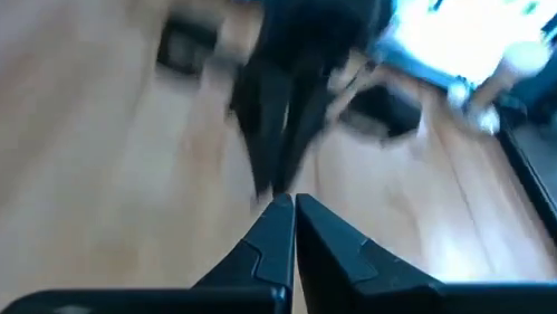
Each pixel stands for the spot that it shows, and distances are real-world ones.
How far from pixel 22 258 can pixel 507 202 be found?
1.784 ft

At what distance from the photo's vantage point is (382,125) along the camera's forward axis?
0.267 meters

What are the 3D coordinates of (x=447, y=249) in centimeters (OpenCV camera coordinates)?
(17.6, 9.7, 38.7)

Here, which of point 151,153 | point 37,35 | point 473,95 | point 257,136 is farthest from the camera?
point 473,95

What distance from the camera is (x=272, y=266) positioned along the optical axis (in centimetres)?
6.5

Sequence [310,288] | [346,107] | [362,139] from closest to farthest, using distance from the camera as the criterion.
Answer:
[310,288] → [346,107] → [362,139]

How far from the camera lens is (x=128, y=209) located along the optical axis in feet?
0.876

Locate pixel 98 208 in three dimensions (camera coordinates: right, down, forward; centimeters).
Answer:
(-13.0, 3.7, 25.8)

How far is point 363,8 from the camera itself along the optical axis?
208 mm

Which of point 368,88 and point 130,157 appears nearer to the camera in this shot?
point 368,88

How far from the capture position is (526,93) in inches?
120.40

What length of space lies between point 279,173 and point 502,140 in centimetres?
53.9

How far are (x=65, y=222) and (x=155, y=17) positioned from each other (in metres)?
0.289

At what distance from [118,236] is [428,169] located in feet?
1.230

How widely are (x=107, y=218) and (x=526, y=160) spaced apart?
59.6 cm

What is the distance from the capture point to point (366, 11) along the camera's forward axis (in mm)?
208

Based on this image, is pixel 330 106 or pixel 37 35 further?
pixel 37 35

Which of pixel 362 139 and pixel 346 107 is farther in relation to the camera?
pixel 362 139

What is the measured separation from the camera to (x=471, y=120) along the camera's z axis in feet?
1.899

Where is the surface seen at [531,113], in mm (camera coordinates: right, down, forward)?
(2089, -361, 3042)

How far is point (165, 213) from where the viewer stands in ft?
0.910

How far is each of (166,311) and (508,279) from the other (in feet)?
1.517

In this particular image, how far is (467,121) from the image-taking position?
1.889ft
